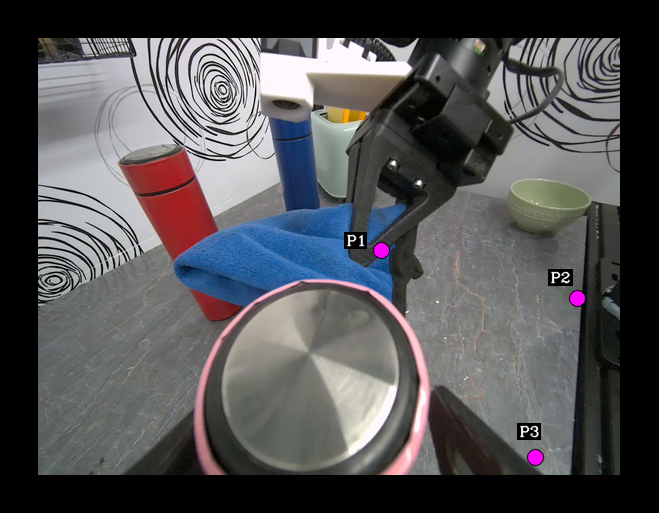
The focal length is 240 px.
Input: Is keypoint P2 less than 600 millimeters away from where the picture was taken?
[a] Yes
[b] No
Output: [a] Yes
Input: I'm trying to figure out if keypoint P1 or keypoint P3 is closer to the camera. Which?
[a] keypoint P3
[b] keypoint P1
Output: [b] keypoint P1
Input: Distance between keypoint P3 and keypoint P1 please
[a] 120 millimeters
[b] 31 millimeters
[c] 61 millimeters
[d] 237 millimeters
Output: [d] 237 millimeters
